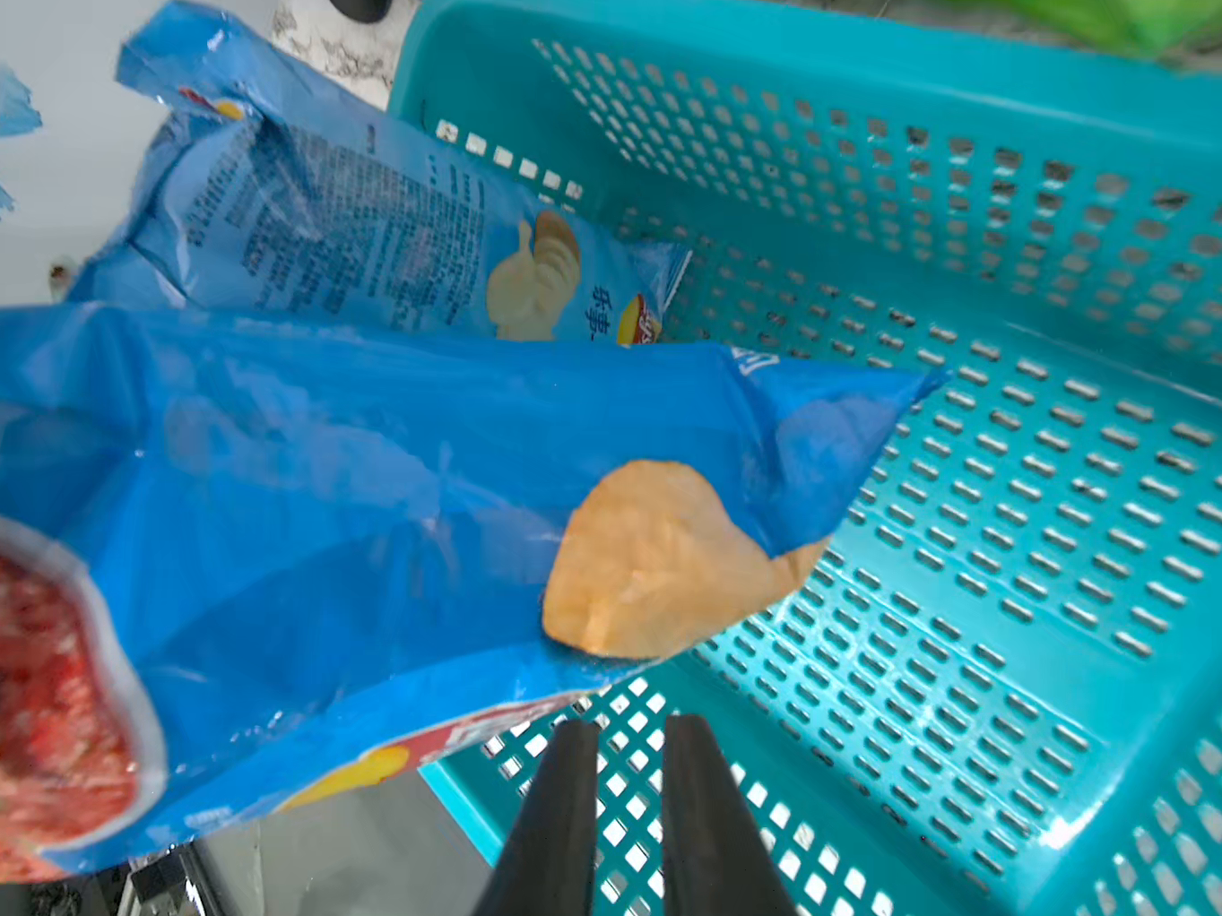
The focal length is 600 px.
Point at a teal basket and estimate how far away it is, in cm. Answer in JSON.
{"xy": [1096, 712], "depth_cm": 20.0}
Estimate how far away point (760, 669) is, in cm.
26.2
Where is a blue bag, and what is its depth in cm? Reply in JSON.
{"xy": [307, 211], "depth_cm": 16.4}
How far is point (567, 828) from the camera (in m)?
0.074
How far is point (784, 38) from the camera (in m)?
0.149
